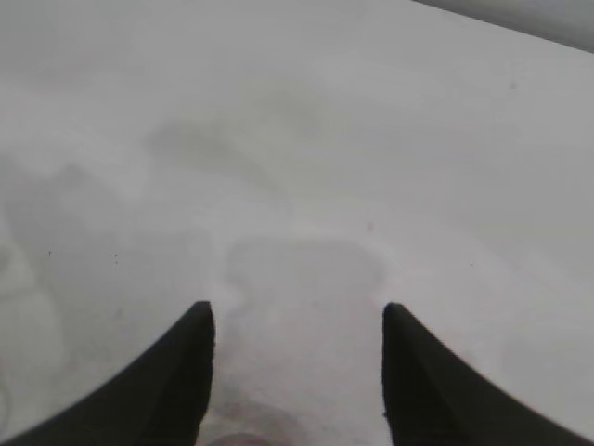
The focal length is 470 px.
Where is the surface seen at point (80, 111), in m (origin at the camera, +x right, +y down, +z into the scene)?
(-0.130, -0.060, 0.283)

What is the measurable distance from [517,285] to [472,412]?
0.193 m

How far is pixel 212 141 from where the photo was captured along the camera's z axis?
27.2cm

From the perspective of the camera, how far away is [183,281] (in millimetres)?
250

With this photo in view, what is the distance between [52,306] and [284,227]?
128 millimetres

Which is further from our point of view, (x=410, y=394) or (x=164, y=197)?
(x=164, y=197)

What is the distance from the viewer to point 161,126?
10.83 inches

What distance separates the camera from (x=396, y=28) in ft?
0.973

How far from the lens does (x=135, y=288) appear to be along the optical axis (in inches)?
9.84

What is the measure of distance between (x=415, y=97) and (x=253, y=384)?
18.6 cm

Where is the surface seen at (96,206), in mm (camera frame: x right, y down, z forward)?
(-111, -3, 260)

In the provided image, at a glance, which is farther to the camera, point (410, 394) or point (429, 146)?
point (429, 146)

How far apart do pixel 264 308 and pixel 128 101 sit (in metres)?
0.147

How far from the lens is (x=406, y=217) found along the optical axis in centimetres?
25.7

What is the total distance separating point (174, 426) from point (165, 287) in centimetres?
16.8

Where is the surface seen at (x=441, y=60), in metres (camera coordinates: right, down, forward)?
(0.086, -0.093, 0.292)

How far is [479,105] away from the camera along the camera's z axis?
28.1 centimetres

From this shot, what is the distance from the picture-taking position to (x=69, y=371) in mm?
246

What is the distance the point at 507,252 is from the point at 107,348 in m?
0.214

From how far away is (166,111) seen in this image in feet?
0.916

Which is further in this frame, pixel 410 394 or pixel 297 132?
pixel 297 132
